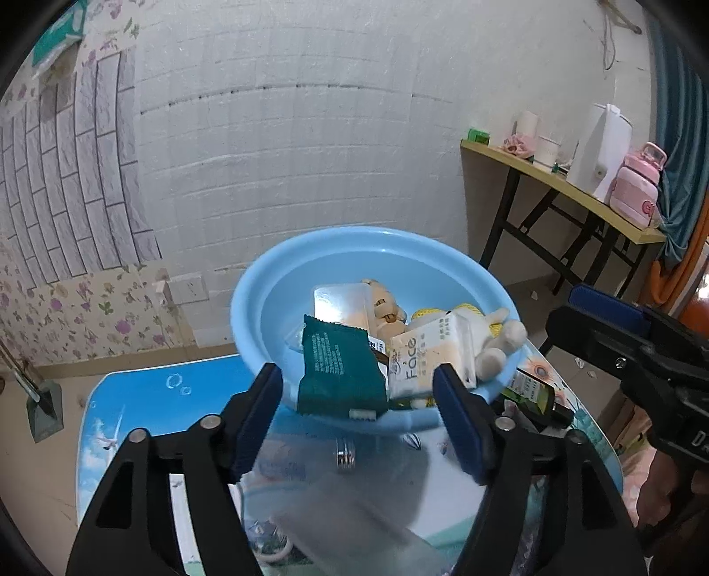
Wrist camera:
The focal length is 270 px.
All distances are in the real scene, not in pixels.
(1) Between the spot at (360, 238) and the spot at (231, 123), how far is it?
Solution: It comes to 45 centimeters.
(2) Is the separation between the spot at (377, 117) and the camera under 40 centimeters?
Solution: nope
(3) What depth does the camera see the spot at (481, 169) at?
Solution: 77 centimeters from the camera.
